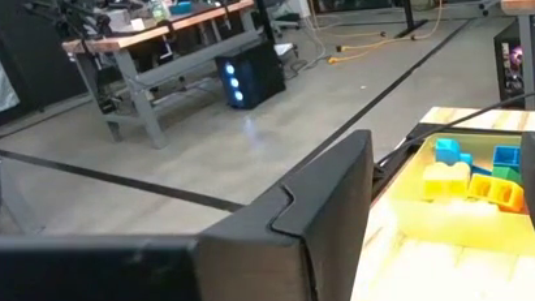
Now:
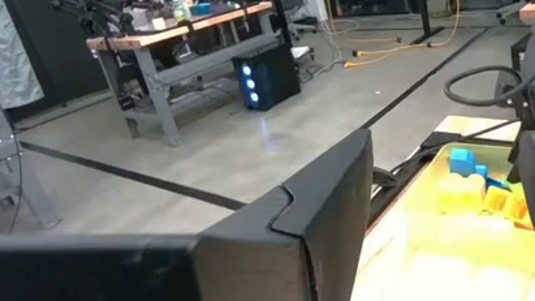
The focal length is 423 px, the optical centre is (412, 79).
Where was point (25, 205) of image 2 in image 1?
[5, 214]
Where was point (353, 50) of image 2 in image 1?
[337, 45]
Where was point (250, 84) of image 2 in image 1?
[234, 82]
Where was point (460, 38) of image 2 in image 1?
[443, 30]
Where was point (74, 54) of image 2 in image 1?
[50, 58]
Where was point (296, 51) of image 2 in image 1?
[279, 48]
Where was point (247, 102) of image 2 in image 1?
[232, 101]
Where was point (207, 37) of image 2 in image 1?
[188, 36]
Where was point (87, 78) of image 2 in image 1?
[65, 83]
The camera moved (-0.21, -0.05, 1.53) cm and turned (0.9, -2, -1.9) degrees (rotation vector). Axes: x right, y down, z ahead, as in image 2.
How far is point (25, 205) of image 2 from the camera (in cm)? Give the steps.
Match in image 1: (5, 214)
Lens distortion: too large to triangulate
Estimated depth: about 247.8 cm
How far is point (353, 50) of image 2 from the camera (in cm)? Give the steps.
Match in image 1: (337, 45)
Lens distortion: small
Without the rotation = (337, 45) rotated by (-0.9, 2, 1.9) degrees = (353, 50)
Shift in x = 353 - 353 = 0 px, too small to triangulate
Estimated depth: about 519.3 cm
